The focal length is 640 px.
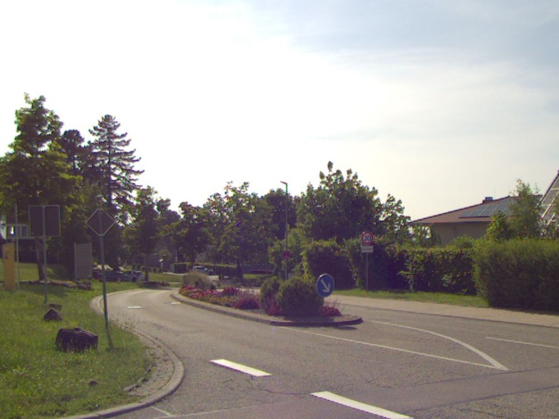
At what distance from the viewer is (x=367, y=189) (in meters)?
47.0

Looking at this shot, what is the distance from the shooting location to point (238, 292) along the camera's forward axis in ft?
69.6

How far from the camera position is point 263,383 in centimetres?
797

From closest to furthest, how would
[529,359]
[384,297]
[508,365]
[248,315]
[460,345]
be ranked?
[508,365]
[529,359]
[460,345]
[248,315]
[384,297]

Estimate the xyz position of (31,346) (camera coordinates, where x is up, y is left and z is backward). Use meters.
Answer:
(-1.98, 3.74, -9.41)

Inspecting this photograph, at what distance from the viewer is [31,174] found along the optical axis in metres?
35.6

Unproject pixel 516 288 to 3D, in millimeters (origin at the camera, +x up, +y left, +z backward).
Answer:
(-2442, -7523, -20662)

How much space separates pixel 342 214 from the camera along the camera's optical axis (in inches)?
1811

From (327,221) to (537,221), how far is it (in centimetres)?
1622

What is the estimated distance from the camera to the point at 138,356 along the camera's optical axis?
924cm

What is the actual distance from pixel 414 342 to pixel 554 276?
9.02 m

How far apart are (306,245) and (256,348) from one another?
95.1 ft

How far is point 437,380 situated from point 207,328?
7095mm

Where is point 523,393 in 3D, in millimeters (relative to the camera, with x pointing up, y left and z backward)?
(-2088, -2875, -7535)

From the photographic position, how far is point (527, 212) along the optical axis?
31.4 metres

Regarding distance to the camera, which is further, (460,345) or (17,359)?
(460,345)

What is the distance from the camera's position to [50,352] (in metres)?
8.97

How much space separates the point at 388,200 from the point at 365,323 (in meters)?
31.6

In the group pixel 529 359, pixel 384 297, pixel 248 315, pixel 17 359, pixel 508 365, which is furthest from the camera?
pixel 384 297

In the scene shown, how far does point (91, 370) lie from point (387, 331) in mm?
7672

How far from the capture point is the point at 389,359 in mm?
10136

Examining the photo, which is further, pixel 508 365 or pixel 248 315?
pixel 248 315

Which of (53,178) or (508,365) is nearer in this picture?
(508,365)
